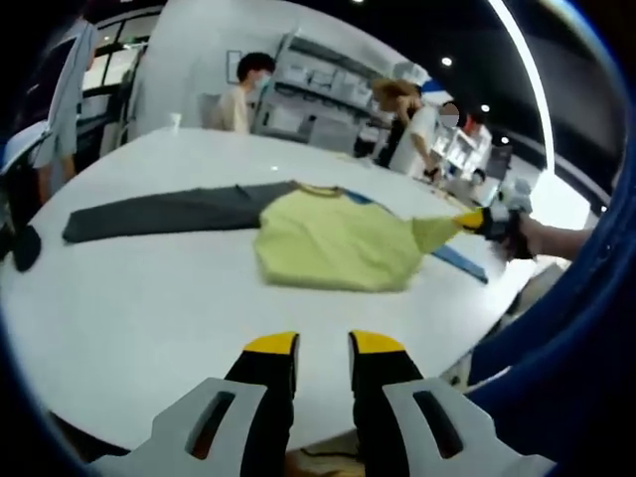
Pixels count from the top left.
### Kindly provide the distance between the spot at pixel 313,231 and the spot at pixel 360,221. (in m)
Around 0.133 metres

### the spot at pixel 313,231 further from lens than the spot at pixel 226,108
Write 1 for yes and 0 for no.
0

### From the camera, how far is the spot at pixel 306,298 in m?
Around 0.215 metres

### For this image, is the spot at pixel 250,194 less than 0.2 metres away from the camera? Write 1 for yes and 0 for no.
0

